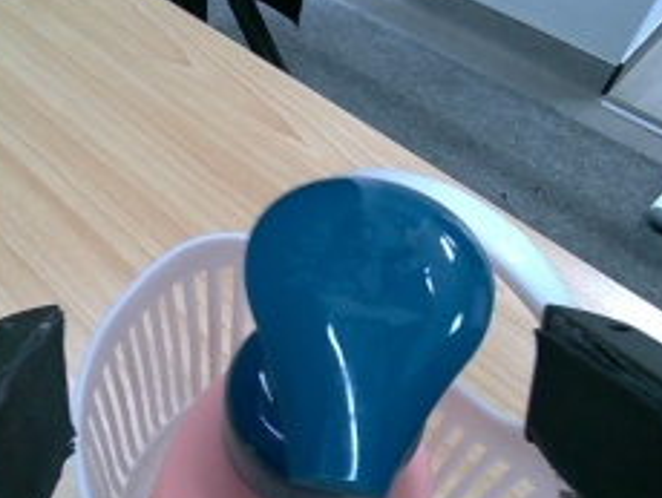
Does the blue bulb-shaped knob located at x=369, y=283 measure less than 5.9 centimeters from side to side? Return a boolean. True
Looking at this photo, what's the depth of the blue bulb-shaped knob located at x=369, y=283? Approx. 7.8 centimeters.
